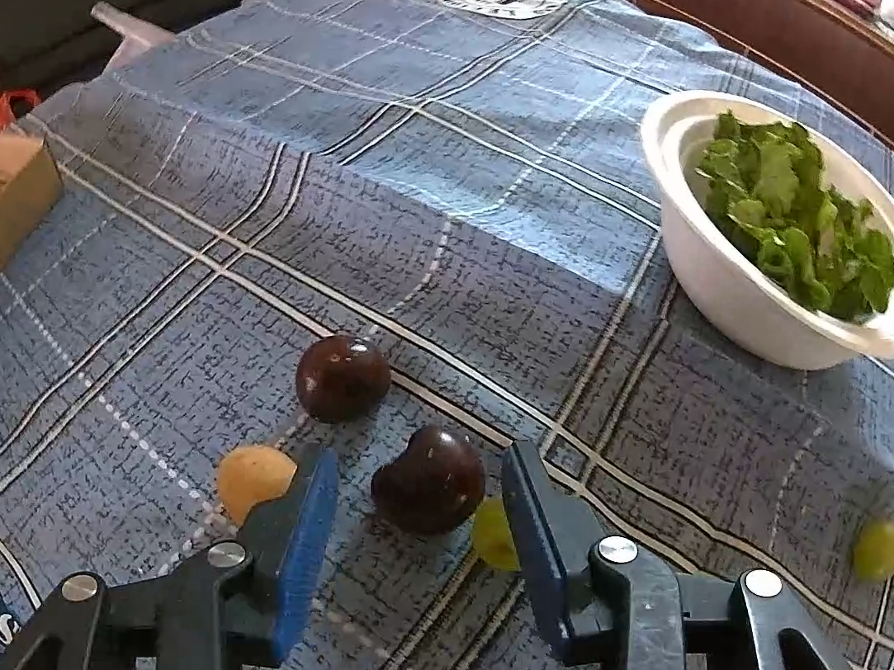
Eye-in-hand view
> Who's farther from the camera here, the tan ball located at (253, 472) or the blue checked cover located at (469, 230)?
The farther one is the blue checked cover.
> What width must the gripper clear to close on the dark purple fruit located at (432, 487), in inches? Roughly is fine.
Around 1 inch, I'd say.
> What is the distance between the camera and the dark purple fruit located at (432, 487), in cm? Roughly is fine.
12 centimetres.
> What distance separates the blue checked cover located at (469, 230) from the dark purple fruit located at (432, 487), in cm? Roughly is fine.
Approximately 10 centimetres.
